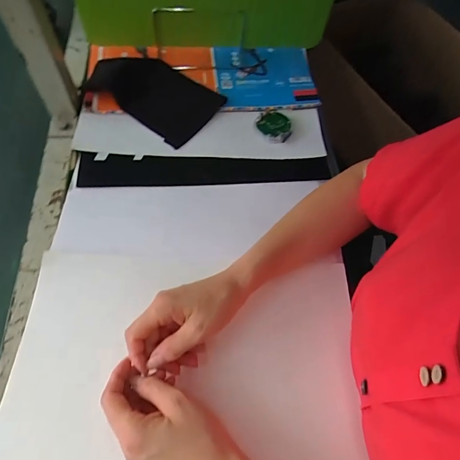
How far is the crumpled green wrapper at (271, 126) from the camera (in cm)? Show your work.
Endpoints: (260, 114), (289, 136)
Actual size ≈ 5.6 cm
Size in pixels = √((289 - 260)² + (136 - 114)²) = 36 px
Focal length ≈ 370 px
Distance = focal length · actual size / size in pixels = 370 · 5.6 / 36 = 57.6 cm
